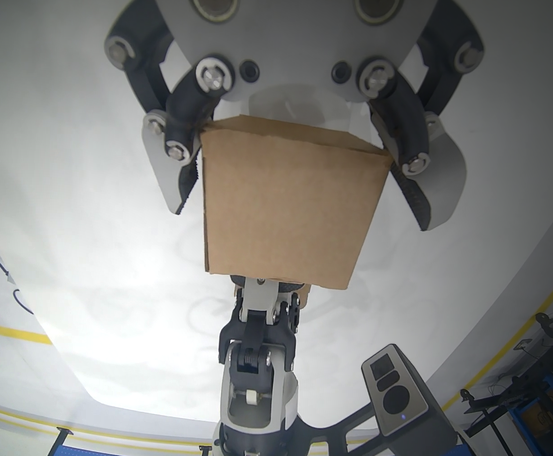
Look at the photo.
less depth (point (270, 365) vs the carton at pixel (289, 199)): the carton at pixel (289, 199)
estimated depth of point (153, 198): 19.2 cm
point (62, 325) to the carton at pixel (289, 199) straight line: 38.9 cm
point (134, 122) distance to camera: 16.0 cm
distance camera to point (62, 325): 29.6 cm
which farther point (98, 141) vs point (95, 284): point (95, 284)
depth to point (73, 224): 21.1 cm
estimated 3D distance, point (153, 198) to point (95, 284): 14.6 cm
